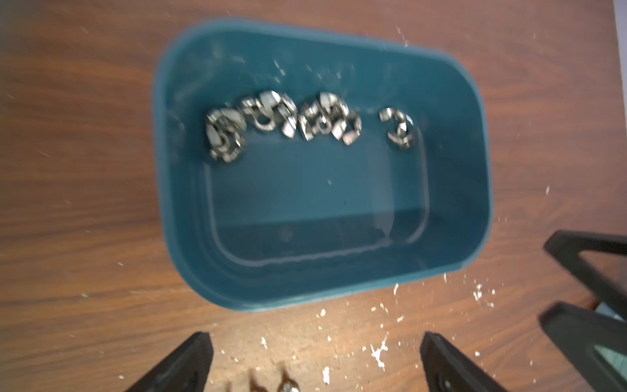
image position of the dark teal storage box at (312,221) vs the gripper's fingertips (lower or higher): higher
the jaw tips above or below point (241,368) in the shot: above
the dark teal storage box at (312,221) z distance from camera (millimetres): 206
